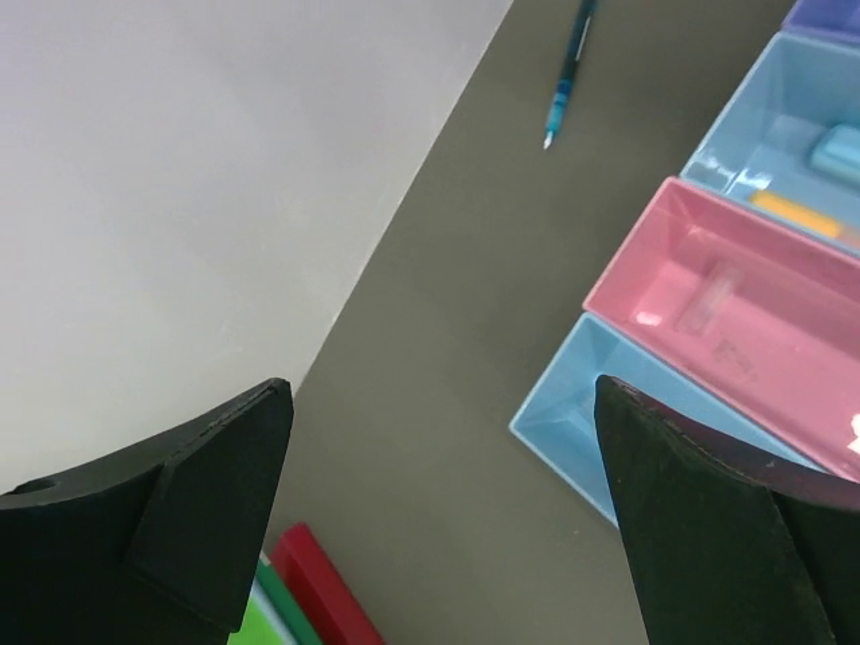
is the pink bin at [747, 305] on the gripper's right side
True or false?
True

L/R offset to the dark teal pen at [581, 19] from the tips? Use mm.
Right 97 millimetres

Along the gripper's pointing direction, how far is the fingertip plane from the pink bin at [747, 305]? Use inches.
About 4.3 inches

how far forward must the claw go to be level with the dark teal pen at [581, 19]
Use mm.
About 317 millimetres

